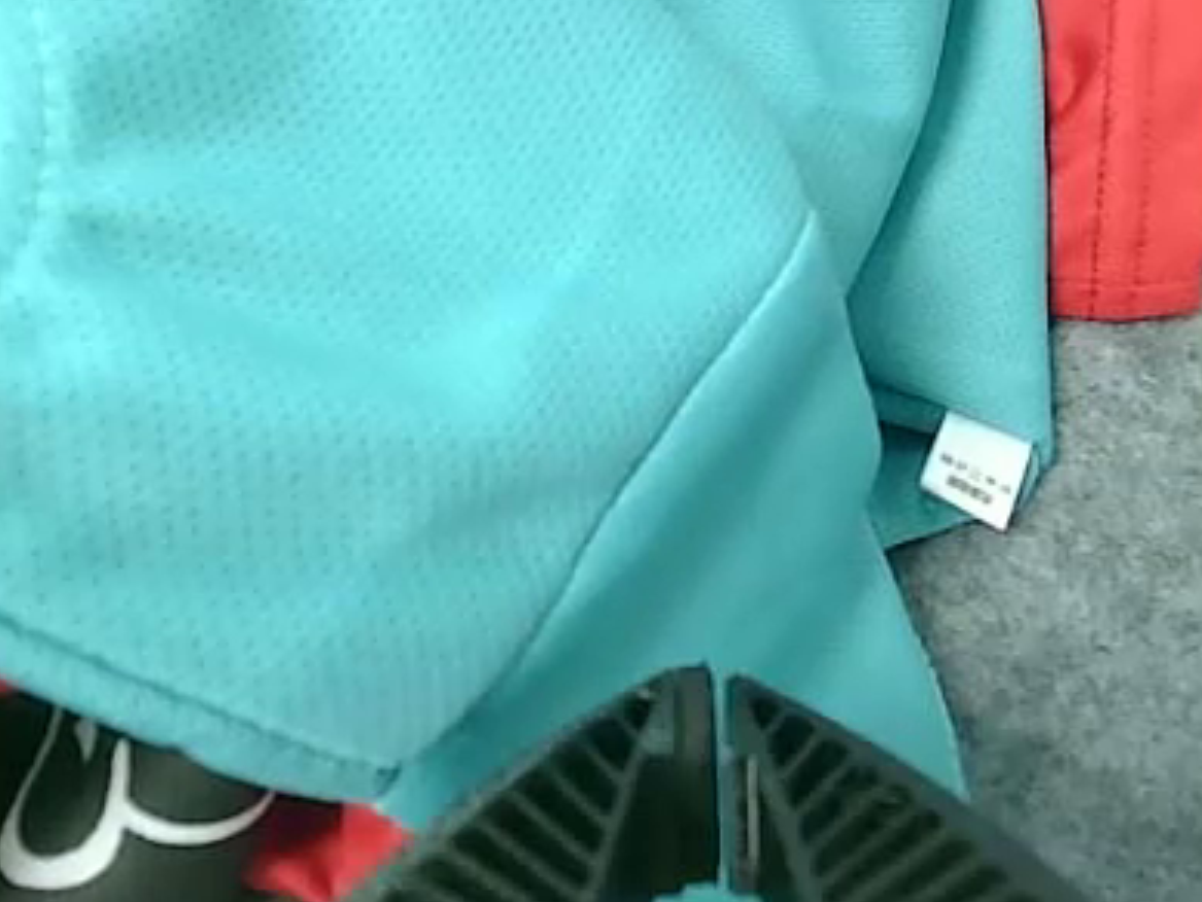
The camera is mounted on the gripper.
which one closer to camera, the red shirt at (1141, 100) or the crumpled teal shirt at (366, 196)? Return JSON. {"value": "crumpled teal shirt"}
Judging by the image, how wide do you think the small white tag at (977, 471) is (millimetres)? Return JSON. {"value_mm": 14}
